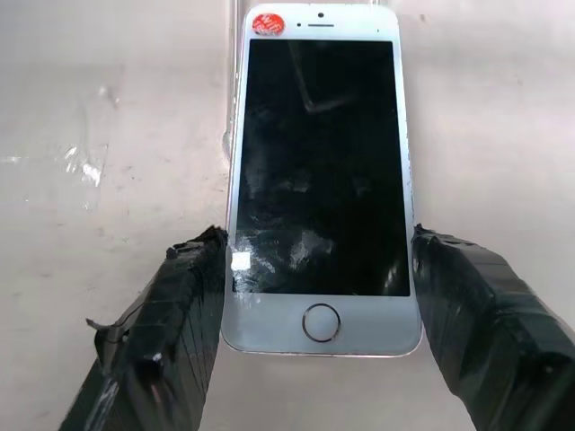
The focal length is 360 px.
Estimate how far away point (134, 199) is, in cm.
12.3
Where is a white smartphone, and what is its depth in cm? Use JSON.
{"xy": [320, 277], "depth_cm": 10.0}
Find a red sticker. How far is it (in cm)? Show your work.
Pixel: (268, 24)
Opposite edges: (252, 24), (284, 24)
Size in pixels = 284 - 252 = 32 px
True size ≈ 1.1 cm
Depth = focal length × true size / size in pixels = 360 × 1.1 / 32 = 12.4 cm
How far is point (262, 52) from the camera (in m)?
0.121
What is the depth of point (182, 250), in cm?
8.5
